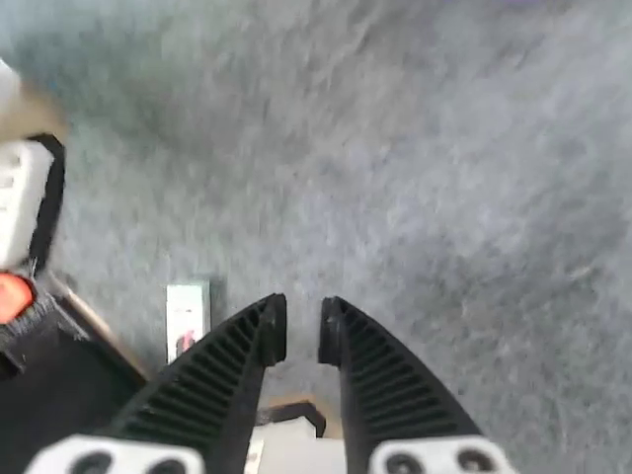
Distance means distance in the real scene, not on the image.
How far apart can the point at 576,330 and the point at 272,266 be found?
0.14 m

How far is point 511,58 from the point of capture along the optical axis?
0.20 m

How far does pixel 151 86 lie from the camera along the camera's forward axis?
7.77 inches

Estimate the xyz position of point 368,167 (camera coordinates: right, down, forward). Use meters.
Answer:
(0.020, -0.032, 0.200)

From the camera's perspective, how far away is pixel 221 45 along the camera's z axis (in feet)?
0.65

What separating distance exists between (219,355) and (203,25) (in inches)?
6.05

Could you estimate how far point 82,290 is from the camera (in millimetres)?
206

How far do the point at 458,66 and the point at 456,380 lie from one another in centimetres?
14.3

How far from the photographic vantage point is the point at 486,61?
19.8 centimetres

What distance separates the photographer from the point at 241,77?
198 mm

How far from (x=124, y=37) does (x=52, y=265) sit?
107 mm

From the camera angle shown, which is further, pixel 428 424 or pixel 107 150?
pixel 107 150

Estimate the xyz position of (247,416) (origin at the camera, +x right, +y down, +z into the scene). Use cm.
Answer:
(-1.7, 4.0, 10.0)

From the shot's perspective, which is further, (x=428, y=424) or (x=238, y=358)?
(x=238, y=358)

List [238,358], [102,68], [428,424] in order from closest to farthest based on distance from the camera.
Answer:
[428,424] < [238,358] < [102,68]

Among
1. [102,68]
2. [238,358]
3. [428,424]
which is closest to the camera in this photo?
[428,424]

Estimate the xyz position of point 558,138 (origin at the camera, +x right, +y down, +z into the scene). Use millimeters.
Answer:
(105, -44, 201)

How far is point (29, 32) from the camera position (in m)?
0.20

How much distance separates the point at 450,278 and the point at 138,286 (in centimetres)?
14.4

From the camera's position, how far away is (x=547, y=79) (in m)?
0.20

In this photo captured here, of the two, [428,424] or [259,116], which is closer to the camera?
[428,424]

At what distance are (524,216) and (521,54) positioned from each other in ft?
0.24

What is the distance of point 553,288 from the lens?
0.21 meters
